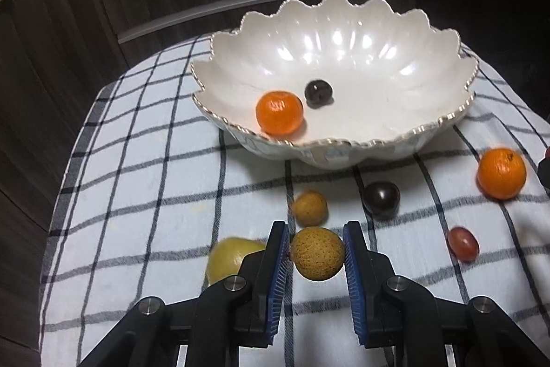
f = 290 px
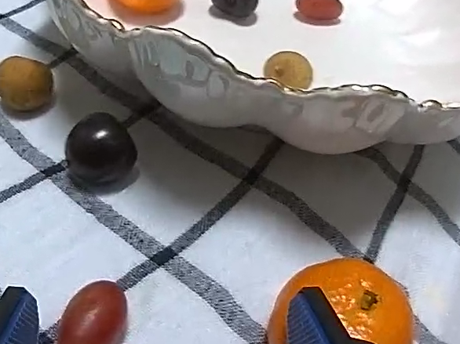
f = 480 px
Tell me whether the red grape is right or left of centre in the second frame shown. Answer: left
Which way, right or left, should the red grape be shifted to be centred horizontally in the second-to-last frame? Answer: left
